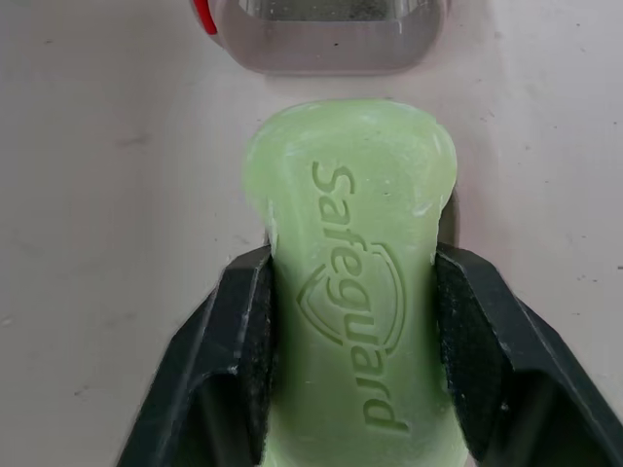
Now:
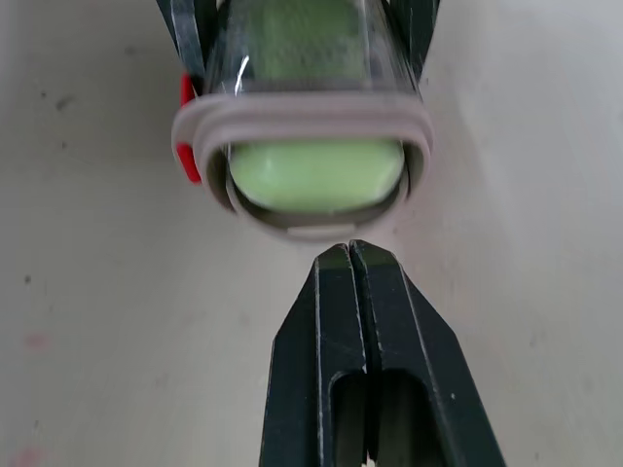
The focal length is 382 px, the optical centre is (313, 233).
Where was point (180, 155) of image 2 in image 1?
moved
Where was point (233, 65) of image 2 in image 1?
moved
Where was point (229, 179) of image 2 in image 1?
moved
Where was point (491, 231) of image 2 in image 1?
[480, 234]
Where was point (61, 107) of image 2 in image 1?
out of view
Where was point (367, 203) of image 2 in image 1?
moved
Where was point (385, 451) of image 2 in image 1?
on the gripper
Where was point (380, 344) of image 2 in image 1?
on the gripper
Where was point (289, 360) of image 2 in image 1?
on the gripper
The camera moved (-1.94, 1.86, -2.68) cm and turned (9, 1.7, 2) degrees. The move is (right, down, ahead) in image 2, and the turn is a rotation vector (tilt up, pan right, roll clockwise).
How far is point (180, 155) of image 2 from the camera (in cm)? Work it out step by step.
Match in image 1: it moved, so can't triangulate
Estimated depth ~ 10.5 cm
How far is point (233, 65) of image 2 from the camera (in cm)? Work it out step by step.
Match in image 1: it moved, so can't triangulate
Estimated depth ~ 10.5 cm
